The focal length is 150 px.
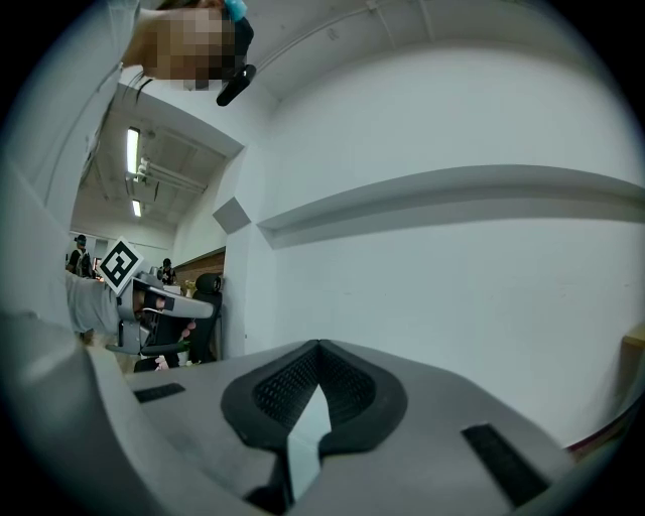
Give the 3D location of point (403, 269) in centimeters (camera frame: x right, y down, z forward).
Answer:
(33.3, 2.8, 58.6)

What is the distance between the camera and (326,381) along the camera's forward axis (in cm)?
9.5

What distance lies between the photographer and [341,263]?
2.442 feet

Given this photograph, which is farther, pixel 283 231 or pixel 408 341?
pixel 283 231

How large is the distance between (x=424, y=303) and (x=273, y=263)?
0.900 meters

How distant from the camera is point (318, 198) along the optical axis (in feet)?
2.215

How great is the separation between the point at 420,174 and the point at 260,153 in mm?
1100

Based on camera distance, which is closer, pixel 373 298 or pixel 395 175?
pixel 395 175

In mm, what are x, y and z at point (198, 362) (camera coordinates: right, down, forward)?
(-822, 656, 726)

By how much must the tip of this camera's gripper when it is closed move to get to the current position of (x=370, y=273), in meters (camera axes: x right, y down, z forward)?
(0.218, -0.004, 0.554)

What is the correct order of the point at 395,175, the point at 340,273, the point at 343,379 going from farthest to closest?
the point at 340,273 → the point at 395,175 → the point at 343,379

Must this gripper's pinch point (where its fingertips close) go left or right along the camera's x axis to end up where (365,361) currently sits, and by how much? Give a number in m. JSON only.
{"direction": "right", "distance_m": 0.031}

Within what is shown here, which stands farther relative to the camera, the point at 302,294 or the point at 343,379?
the point at 302,294

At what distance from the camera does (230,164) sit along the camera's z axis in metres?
1.013

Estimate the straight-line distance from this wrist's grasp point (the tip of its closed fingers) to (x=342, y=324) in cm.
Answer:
65.0

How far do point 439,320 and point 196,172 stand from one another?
354.8cm

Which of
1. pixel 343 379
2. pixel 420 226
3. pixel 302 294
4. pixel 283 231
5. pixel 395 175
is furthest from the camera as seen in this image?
pixel 283 231

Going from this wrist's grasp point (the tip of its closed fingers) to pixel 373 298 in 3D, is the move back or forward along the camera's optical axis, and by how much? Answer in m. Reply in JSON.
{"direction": "forward", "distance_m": 0.532}

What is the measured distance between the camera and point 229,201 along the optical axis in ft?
2.795

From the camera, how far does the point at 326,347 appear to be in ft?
0.316

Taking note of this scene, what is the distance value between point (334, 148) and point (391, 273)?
677 millimetres

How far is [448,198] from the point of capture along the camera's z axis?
503mm

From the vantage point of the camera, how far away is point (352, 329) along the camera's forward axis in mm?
670

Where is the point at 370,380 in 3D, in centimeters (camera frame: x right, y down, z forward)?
(2.3, 5.7, 6.1)

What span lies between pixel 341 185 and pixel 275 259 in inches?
25.22

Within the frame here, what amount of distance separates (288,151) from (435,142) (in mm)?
859

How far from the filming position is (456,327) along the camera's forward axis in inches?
17.36
